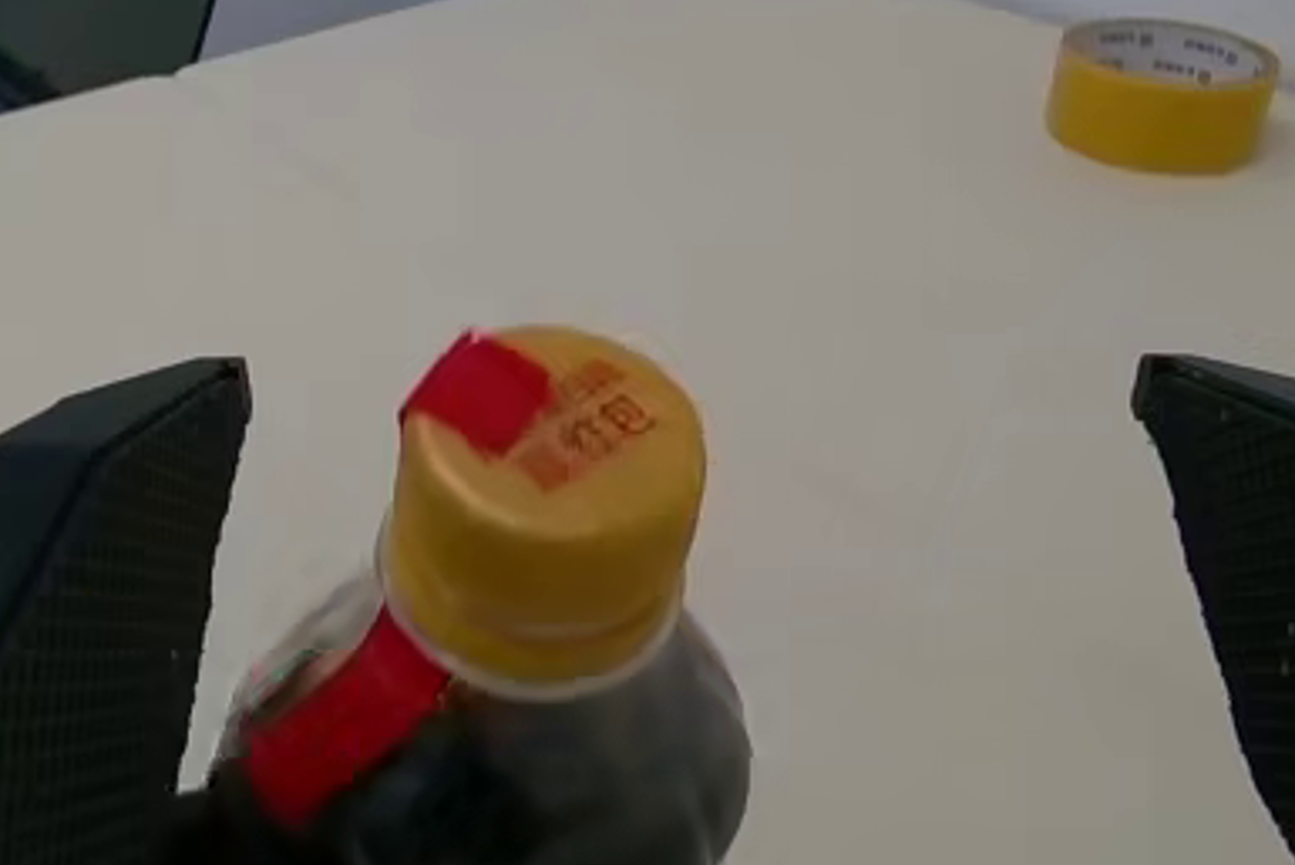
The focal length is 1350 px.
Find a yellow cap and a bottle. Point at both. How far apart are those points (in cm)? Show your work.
Yellow cap: at (533, 560), depth ≈ 11.8 cm
Bottle: at (482, 775), depth ≈ 13.4 cm
Difference across the image ≈ 2.6 cm
Depth difference = 13.4 − 11.8 = 1.6 cm
Total distance = √(difference across the image² + depth difference²) = √(2.6² + 1.6²) = 3.1 cm
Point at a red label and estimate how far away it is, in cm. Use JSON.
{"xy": [385, 691], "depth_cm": 13.4}
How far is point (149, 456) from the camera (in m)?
0.083
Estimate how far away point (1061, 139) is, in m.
0.599
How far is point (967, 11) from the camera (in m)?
0.746
